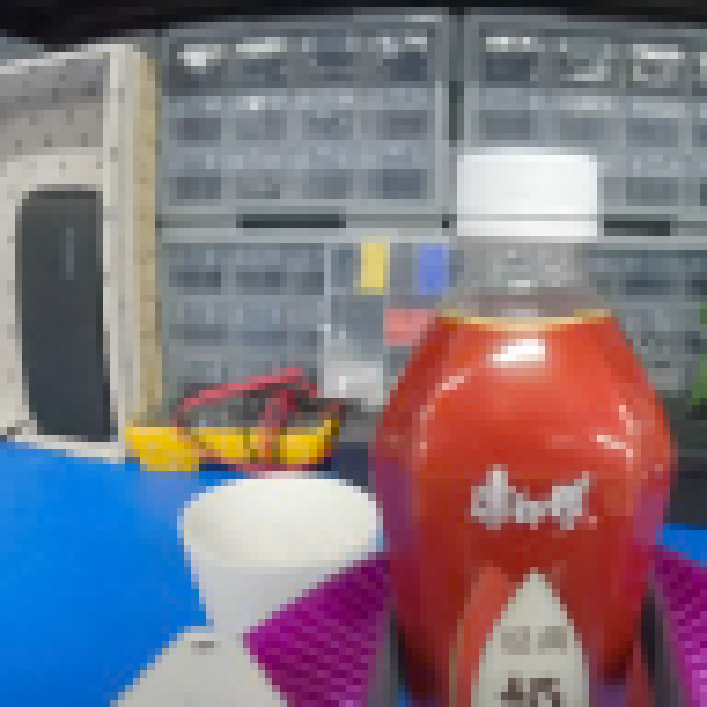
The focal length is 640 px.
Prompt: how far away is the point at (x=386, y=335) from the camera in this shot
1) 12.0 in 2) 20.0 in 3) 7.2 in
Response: 2

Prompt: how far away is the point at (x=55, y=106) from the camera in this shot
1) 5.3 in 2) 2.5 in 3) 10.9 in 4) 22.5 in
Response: 4

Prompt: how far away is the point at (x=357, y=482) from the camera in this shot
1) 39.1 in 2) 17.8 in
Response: 2

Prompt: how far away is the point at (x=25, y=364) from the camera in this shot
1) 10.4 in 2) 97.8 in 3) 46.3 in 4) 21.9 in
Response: 4

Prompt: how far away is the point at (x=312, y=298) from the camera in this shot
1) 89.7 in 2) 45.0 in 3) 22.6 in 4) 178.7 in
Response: 3

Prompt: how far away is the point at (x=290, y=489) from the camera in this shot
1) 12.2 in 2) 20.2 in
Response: 1

